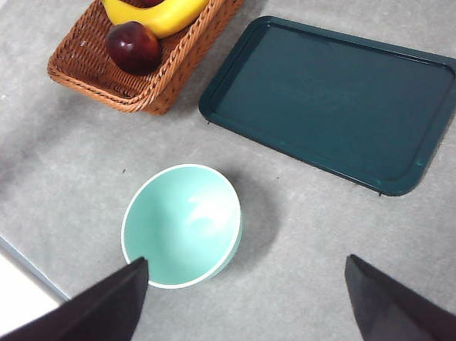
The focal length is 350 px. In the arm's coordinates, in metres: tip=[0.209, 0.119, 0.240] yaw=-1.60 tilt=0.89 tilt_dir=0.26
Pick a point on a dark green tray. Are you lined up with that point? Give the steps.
Dark green tray: pixel (359, 108)
Spot straight below the gripper: (325, 323)
Gap right in the image ≈ 0.057 m
Gap up in the image ≈ 0.213 m
Image right, in the arm's axes = (cos(yaw), sin(yaw)) = (cos(-1.60), sin(-1.60)) = (-0.029, -1.000)
Image up, in the arm's axes = (-sin(yaw), cos(yaw)) = (1.000, -0.029)
Move = gap right · image right + gap up · image up = 0.057 · (-0.029, -1.000) + 0.213 · (1.000, -0.029) = (0.211, -0.063) m
Goal = tip + move = (0.209, 0.119) + (0.211, -0.063) = (0.420, 0.056) m
Length of the move = √(0.211² + (-0.063)²) = 0.220 m
Lined up (within 0.02 m)? 0.220 ≥ 0.02, so no
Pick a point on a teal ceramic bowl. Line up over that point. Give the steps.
Teal ceramic bowl: pixel (183, 223)
Spot straight below the gripper: (325, 323)
Gap right in the image ≈ -0.143 m
Gap up in the image ≈ 0.102 m
Image right, in the arm's axes = (cos(yaw), sin(yaw)) = (cos(-1.60), sin(-1.60)) = (-0.029, -1.000)
Image up, in the arm's axes = (-sin(yaw), cos(yaw)) = (1.000, -0.029)
Move = gap right · image right + gap up · image up = -0.143 · (-0.029, -1.000) + 0.102 · (1.000, -0.029) = (0.106, 0.140) m
Goal = tip + move = (0.209, 0.119) + (0.106, 0.140) = (0.315, 0.259) m
Length of the move = √(0.106² + 0.140²) = 0.176 m
Lined up already (within 0.02 m)? 0.176 ≥ 0.02, so no
